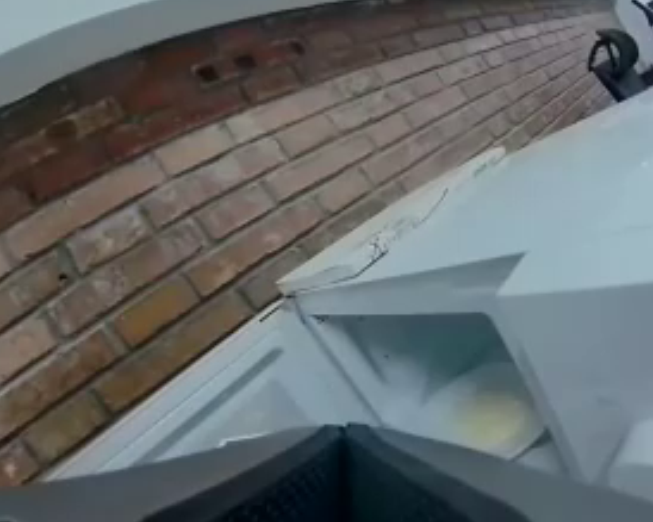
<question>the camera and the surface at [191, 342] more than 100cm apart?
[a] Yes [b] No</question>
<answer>b</answer>
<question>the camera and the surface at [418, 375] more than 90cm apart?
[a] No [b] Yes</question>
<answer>a</answer>
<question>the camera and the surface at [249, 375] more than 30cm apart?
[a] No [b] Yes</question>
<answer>b</answer>
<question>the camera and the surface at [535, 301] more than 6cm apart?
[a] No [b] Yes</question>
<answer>b</answer>
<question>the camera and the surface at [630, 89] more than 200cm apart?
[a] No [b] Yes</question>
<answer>a</answer>
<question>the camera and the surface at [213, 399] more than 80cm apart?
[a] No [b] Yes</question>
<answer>a</answer>
